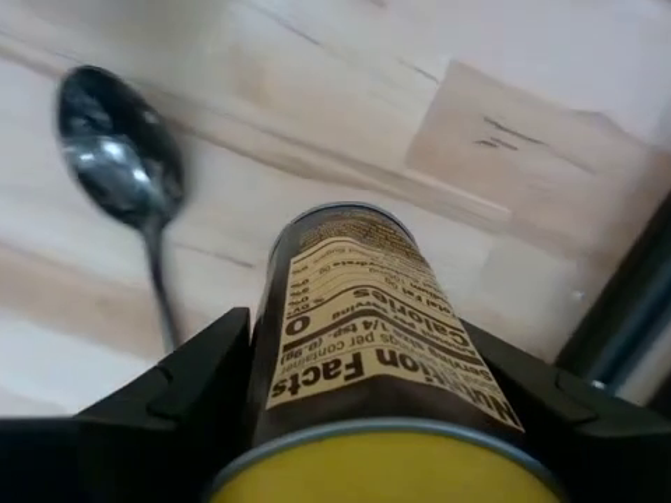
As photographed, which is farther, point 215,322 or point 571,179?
point 571,179

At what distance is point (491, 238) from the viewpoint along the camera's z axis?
0.202m

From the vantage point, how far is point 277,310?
0.086m

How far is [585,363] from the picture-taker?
0.210m

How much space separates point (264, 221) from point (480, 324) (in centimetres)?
11.0

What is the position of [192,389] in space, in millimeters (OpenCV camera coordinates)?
(-21, 21, 66)

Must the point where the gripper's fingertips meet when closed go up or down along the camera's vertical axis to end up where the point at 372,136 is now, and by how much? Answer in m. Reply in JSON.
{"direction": "up", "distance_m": 0.065}

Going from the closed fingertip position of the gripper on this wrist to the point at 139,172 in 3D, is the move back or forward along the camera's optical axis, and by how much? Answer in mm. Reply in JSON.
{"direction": "forward", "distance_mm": 53}

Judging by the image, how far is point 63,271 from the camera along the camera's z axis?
0.196m

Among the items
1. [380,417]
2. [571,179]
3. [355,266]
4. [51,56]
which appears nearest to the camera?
[380,417]

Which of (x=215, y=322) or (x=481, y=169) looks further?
(x=481, y=169)

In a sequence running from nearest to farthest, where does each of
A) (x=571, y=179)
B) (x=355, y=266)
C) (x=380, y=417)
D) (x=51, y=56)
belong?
(x=380, y=417)
(x=355, y=266)
(x=51, y=56)
(x=571, y=179)

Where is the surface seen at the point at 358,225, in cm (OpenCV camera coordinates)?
(0.6, -0.7, 12.2)

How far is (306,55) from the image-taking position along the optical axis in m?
0.172

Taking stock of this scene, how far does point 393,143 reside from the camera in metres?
0.186

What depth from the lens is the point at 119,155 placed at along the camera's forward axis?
0.156 meters

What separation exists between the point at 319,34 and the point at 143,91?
7.2 cm

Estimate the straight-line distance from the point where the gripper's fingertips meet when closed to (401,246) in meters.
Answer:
0.027

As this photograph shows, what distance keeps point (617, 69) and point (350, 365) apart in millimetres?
180

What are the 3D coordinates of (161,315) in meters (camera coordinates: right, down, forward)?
(-0.080, 0.029, 0.204)

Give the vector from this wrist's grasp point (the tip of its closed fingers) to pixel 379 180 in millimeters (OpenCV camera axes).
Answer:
(15, -48, 81)

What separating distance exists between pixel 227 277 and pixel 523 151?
0.136 m

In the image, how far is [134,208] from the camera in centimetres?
17.4

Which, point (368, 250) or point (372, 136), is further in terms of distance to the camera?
point (372, 136)

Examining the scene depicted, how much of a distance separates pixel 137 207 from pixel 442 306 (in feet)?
0.433

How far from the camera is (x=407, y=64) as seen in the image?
0.577 feet

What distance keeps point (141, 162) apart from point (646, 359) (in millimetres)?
243
